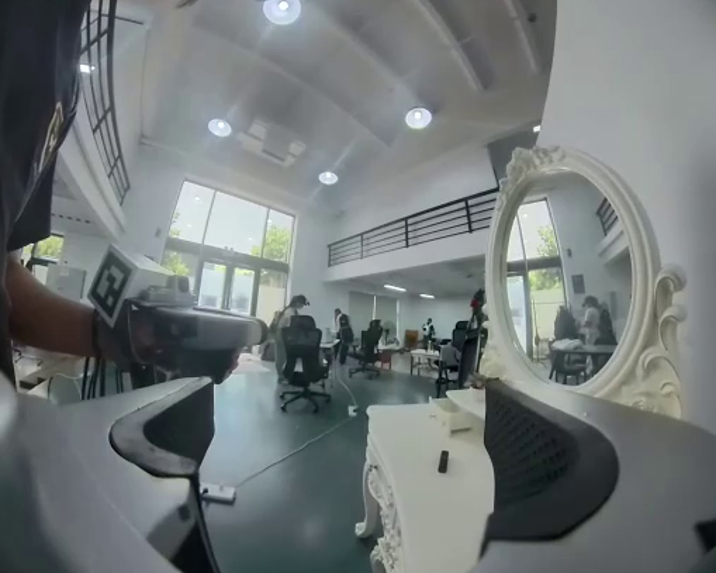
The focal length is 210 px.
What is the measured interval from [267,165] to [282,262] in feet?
8.490

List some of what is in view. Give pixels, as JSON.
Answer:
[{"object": "oval mirror", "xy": [561, 289]}]

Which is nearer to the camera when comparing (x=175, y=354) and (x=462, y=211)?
(x=175, y=354)

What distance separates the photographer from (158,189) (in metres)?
3.368

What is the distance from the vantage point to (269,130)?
11.806 feet

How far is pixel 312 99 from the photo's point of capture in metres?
3.106

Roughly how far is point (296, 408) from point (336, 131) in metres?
4.984

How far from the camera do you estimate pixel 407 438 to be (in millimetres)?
585

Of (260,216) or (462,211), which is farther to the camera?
(260,216)

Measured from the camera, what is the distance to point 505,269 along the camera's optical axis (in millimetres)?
671

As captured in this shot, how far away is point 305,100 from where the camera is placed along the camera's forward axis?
3.119 meters

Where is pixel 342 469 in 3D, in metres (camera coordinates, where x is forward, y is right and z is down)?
(1.279, -0.099, 1.326)

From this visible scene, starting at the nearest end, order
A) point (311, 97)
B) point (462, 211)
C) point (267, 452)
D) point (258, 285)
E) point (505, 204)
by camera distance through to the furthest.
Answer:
1. point (505, 204)
2. point (267, 452)
3. point (311, 97)
4. point (462, 211)
5. point (258, 285)

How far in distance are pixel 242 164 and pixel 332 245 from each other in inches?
133.07

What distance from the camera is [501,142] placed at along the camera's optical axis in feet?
11.587

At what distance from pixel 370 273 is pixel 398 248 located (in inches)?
37.54

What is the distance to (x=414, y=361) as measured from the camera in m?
4.472

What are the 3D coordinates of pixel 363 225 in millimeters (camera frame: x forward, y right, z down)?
(5725, 161, -1670)
